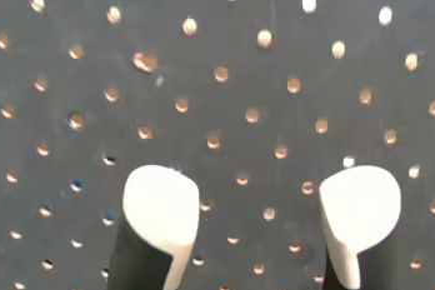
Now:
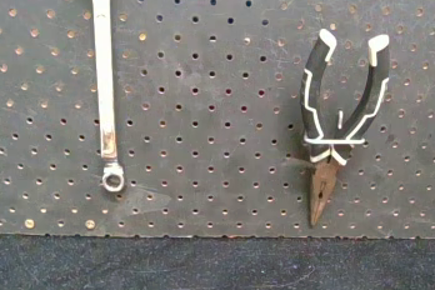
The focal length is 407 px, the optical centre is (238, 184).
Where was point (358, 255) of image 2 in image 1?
out of view
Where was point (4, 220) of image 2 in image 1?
out of view
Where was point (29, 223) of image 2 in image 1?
out of view
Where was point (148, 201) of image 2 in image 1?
out of view
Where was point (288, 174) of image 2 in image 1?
out of view
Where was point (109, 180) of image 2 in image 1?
out of view
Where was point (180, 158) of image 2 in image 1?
out of view
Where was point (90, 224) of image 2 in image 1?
out of view
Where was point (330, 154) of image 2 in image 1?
out of view
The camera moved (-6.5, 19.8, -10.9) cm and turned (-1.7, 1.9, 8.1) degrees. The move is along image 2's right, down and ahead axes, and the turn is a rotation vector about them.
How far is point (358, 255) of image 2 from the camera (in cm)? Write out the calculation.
Match in image 1: out of view, so can't triangulate
Depth by eye ~ 35.4 cm
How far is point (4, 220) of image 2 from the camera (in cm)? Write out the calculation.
Match in image 1: out of view, so can't triangulate
Depth by eye ~ 35.0 cm
